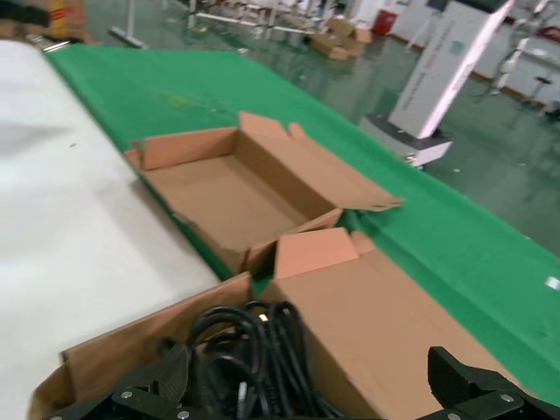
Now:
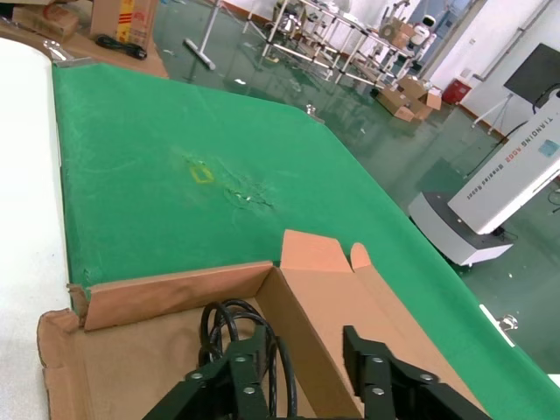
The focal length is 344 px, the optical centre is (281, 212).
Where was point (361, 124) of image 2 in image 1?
[302, 73]
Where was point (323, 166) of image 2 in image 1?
[261, 87]
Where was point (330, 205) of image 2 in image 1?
[271, 108]
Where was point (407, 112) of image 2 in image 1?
[341, 51]
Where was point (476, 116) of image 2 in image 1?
[407, 41]
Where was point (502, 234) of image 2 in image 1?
[440, 135]
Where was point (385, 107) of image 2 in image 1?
[320, 51]
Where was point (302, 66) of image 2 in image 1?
[230, 29]
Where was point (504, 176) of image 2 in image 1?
[428, 82]
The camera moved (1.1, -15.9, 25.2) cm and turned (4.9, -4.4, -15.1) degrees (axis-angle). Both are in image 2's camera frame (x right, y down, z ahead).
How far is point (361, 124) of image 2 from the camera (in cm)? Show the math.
Match in image 1: (302, 73)
Lens distortion: small
With the camera's turn undone = (302, 73) rotated by (-4.9, 4.4, 15.1) degrees = (359, 118)
Shift in y = 118 - 124 = -6 px, too small to triangulate
Estimated depth ≈ 378.8 cm
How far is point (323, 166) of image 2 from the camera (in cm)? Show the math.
Match in image 1: (261, 87)
Lens distortion: small
With the camera's turn undone = (261, 87) rotated by (-4.9, 4.4, 15.1) degrees = (316, 121)
Shift in y = 121 - 166 = -45 px
Pixels from centre = 121 - 212 = -91 px
Depth = (focal length * move down - pixels from centre * move ahead) / shift = (344 * (-15.9) - (-91) * 25.2) / (-45) = (-5469.6 - (-2293.2)) / (-45) = -3176.4 / (-45) = 70.6 cm
